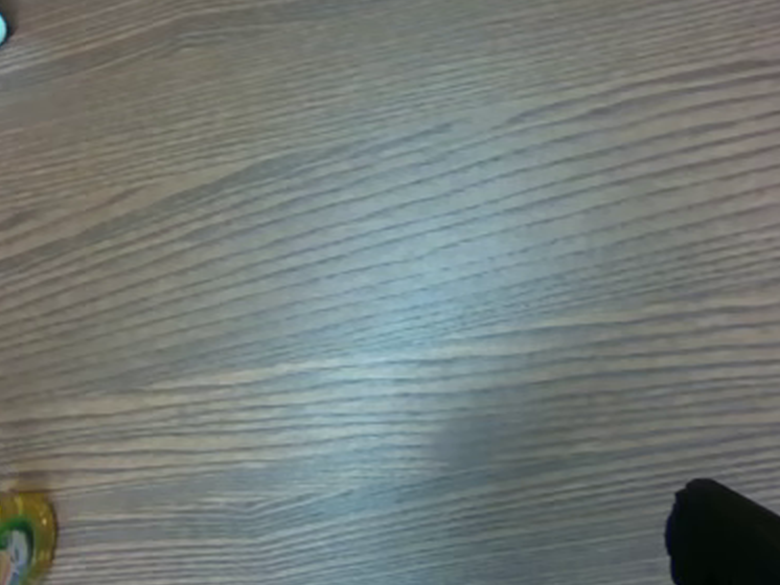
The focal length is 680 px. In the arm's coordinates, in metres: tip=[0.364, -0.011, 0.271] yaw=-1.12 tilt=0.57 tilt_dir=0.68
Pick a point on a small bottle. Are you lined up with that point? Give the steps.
Small bottle: pixel (21, 508)
Spot straight below the gripper: (424, 390)
Gap right in the image ≈ -0.225 m
Gap up in the image ≈ -0.069 m
Image right, in the arm's axes = (cos(yaw), sin(yaw)) = (cos(-1.12), sin(-1.12)) = (0.436, -0.900)
Image up, in the arm's axes = (-sin(yaw), cos(yaw)) = (0.900, 0.436)
Move = gap right · image right + gap up · image up = -0.225 · (0.436, -0.900) + (-0.069) · (0.900, 0.436) = (-0.160, 0.172) m
New position = tip + move = (0.364, -0.011) + (-0.160, 0.172) = (0.204, 0.161) m
Length of the move = √((-0.160)² + 0.172²) = 0.235 m
Lined up (within 0.02 m)? 0.235 ≥ 0.02, so no
